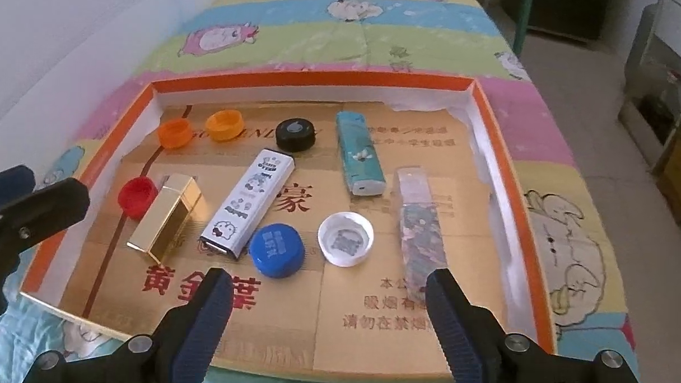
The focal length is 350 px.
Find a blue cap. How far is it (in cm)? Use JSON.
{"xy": [278, 249], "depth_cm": 18.3}
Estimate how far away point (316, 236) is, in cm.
20.3
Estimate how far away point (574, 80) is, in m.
1.313
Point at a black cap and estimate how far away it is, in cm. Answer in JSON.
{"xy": [295, 134], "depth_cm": 25.0}
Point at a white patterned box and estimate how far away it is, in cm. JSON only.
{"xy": [249, 211], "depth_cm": 20.2}
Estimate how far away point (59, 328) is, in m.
0.159
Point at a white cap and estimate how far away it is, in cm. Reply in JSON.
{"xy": [345, 238], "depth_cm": 19.2}
